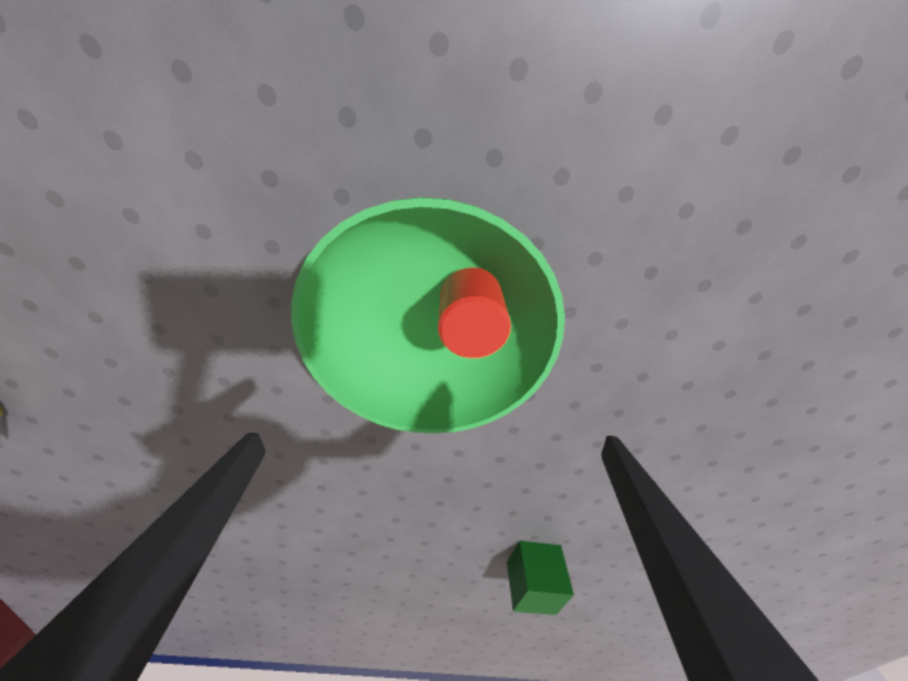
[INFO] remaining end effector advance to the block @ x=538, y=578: 7.3 cm
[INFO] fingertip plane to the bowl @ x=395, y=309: 9.4 cm
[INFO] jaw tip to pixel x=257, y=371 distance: 15.7 cm
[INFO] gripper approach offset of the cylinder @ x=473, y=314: 5.6 cm
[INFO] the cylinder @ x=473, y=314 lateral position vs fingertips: 1.4 cm right
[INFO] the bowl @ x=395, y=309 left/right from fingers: 2.7 cm left
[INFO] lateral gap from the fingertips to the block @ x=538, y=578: 7.8 cm right
